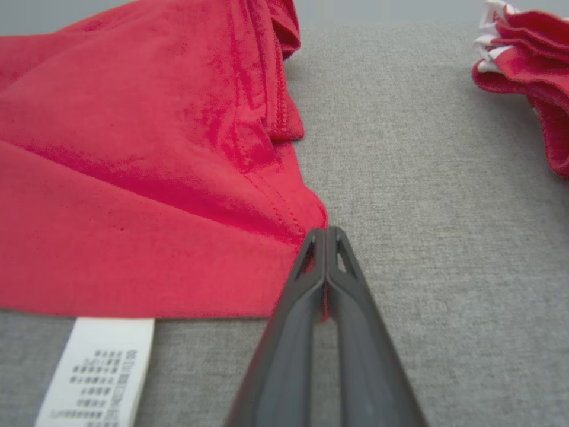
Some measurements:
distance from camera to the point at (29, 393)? 10 centimeters.
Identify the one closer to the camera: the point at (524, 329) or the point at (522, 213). The point at (524, 329).
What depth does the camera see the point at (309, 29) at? 24 centimeters.
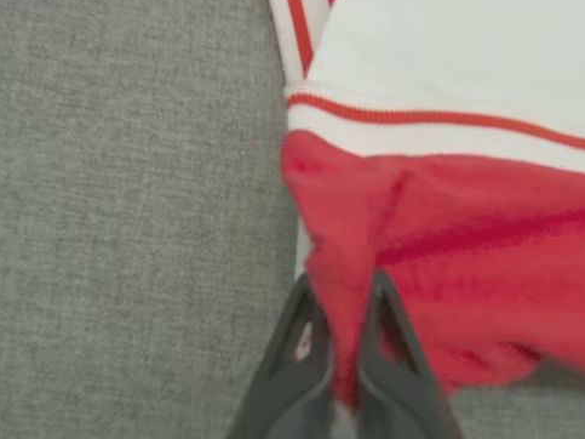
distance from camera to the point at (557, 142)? 14 centimeters.
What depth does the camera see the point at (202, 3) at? 15 centimeters.
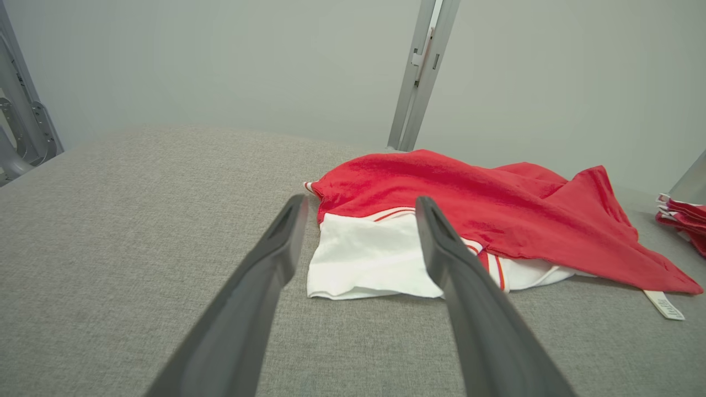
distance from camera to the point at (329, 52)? 65 centimeters.
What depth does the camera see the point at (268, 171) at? 33 centimeters.
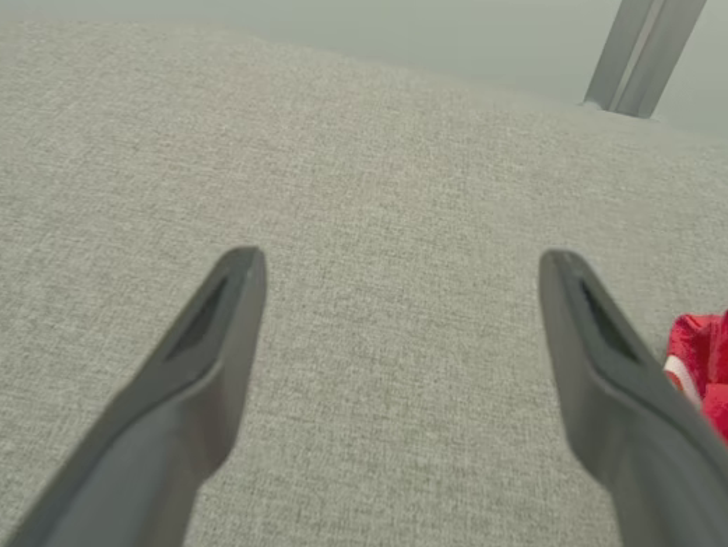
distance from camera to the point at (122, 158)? 30 centimeters.
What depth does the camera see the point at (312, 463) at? 21 centimeters.
